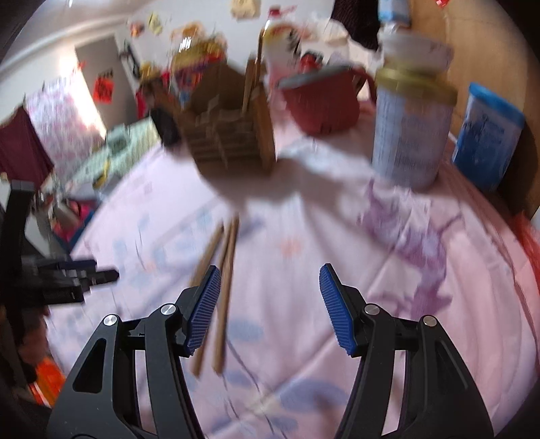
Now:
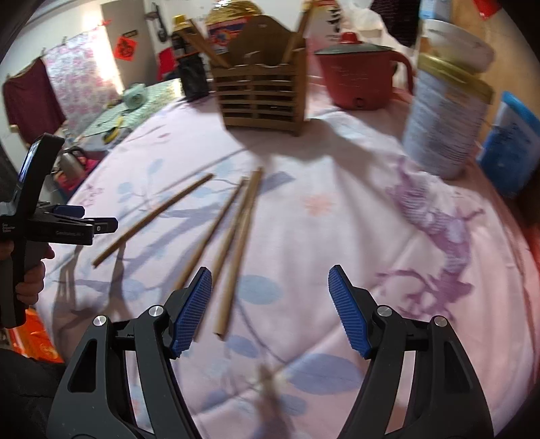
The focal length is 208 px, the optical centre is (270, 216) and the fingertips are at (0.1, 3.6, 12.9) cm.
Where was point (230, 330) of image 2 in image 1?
[225, 366]
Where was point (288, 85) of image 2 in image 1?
[251, 131]
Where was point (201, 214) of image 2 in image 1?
[188, 265]
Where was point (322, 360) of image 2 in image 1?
[306, 385]
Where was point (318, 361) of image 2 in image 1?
[302, 386]
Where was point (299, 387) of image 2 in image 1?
[289, 408]
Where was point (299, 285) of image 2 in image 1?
[279, 322]
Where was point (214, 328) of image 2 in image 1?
[212, 365]
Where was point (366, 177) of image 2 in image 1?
[336, 209]
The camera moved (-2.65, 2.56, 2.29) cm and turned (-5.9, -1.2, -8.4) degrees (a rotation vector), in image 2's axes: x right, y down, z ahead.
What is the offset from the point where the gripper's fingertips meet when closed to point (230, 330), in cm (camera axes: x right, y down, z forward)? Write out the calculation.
Match in image 1: (225, 366)
Lens distortion: too large to triangulate
Depth ≈ 15.0 cm
Right of the camera ≈ -3.3 cm
Down from the camera ≈ 9.4 cm
From the fingertips = (right, down, depth) − fingertips = (-3.3, 9.4, 15.0) − (0.1, 3.6, 12.9) = (-3.4, 5.8, 2.1) cm
Between the fingers? no
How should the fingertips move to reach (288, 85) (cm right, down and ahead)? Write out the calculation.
Match in image 1: (251, 131)
Lens distortion: too large to triangulate
Depth ≈ 24.7 cm
Right of the camera ≈ 2.4 cm
Down from the camera ≈ -18.1 cm
From the fingertips = (right, down, depth) − fingertips = (2.4, -18.1, 24.7) − (0.1, 3.6, 12.9) = (2.3, -21.7, 11.8) cm
Between the fingers? no
